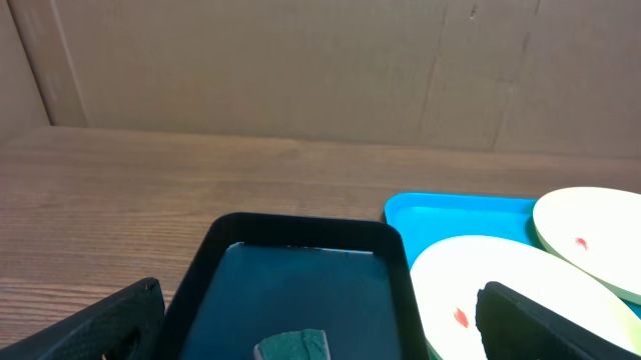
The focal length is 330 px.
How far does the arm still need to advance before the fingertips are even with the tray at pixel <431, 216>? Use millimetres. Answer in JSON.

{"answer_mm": 282}

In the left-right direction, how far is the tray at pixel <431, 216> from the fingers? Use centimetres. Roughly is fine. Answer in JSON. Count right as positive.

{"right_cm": 14}

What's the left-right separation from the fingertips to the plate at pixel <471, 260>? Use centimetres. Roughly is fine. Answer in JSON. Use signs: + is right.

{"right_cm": 15}

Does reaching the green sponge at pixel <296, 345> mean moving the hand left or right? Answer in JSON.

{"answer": "left"}

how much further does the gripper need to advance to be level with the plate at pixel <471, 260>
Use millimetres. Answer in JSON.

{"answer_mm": 188}

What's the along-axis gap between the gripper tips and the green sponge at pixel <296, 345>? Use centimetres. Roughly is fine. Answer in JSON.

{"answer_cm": 8}

